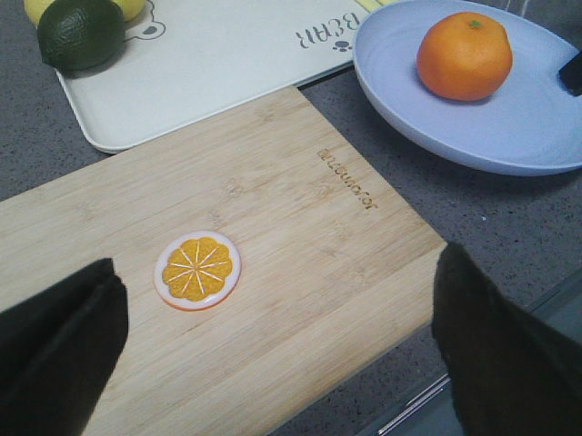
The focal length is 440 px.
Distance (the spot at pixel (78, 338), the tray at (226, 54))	17.0 inches
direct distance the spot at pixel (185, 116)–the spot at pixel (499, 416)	14.9 inches
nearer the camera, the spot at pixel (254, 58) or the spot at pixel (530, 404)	the spot at pixel (530, 404)
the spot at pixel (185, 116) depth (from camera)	16.3 inches
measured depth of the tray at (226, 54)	18.6 inches
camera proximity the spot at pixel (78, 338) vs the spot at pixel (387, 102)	the spot at pixel (78, 338)
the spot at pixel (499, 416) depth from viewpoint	3.1 inches
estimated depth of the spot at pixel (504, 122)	15.7 inches
